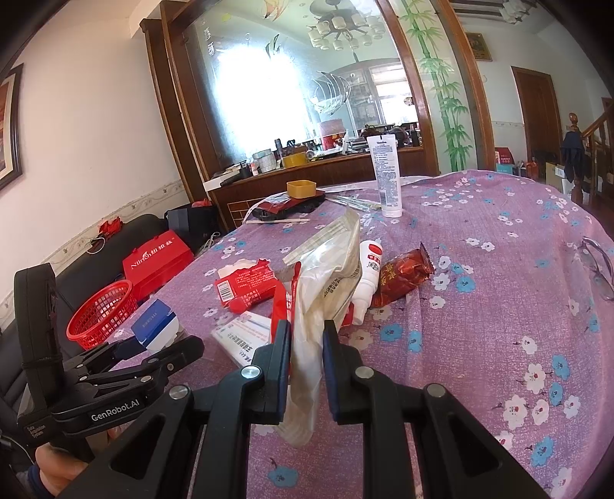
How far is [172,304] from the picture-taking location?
35.3cm

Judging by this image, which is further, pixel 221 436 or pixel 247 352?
pixel 247 352

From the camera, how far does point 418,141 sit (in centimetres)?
73.1

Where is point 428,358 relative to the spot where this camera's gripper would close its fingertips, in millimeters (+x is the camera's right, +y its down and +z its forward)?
(100, 38, 30)

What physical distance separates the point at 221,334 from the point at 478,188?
2.080 ft

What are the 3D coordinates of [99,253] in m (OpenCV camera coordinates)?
(-1.142, -0.069, 0.958)

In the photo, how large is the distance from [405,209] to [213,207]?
47.46 inches

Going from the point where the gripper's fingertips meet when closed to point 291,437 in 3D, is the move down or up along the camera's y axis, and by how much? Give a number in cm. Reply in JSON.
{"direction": "down", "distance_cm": 3.5}

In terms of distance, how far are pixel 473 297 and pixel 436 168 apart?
0.758 metres

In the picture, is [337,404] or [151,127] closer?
[337,404]

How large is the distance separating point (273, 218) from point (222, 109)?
126.4 centimetres

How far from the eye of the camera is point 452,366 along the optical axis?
144mm

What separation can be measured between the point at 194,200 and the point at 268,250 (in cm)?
131.9

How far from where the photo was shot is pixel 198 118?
1169 mm

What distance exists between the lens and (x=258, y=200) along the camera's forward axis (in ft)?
3.800

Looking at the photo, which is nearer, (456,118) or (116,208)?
(456,118)

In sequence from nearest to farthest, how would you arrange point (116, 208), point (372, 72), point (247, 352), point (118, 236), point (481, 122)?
point (247, 352) < point (481, 122) < point (372, 72) < point (118, 236) < point (116, 208)

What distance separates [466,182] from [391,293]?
0.544 m

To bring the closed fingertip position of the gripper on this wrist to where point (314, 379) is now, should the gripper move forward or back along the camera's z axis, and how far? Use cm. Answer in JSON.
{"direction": "back", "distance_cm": 3.5}

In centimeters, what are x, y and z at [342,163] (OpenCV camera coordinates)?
(15.6, -39.9, 85.3)

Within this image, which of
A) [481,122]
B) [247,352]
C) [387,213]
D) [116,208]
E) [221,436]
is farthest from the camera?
[116,208]

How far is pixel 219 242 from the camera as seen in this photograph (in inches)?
21.40

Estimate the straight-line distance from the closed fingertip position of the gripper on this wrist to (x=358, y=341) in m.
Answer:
0.092

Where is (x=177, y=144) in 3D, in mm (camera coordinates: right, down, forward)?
(-861, -827, 1292)

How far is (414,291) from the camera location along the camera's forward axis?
0.218 meters

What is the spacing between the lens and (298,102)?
1050 millimetres

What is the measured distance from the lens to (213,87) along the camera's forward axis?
3.936ft
